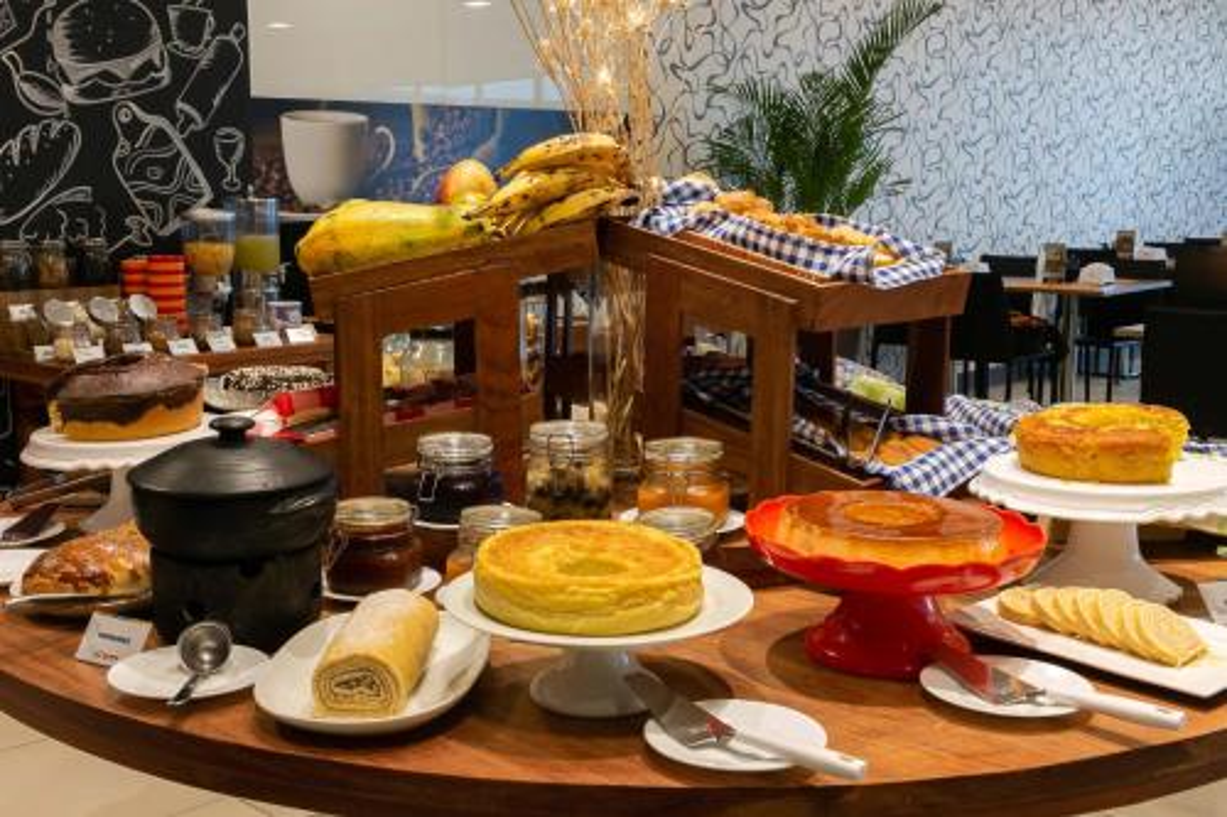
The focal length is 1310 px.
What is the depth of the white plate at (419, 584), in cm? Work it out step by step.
Edge pixels: (322, 594), (441, 577)
True size ≈ 14.3 cm
Apparent size = √((441 - 322)² + (594 - 577)²) = 120 px
Depth = focal length · true size / apparent size = 1310 · 14.3 / 120 = 156.1 cm
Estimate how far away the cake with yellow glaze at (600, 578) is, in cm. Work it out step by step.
Edge pixels: (470, 572), (704, 572)
True size ≈ 21.5 cm
Apparent size = 704 - 470 = 234 px
Depth = focal length · true size / apparent size = 1310 · 21.5 / 234 = 120.4 cm
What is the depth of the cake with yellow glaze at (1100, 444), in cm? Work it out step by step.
Edge pixels: (1013, 436), (1189, 436)
True size ≈ 21.7 cm
Apparent size = 1189 - 1013 = 176 px
Depth = focal length · true size / apparent size = 1310 · 21.7 / 176 = 161.5 cm
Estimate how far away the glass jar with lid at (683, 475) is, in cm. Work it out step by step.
Edge pixels: (637, 487), (729, 487)
True size ≈ 11.9 cm
Apparent size = 729 - 637 = 92 px
Depth = focal length · true size / apparent size = 1310 · 11.9 / 92 = 169.4 cm
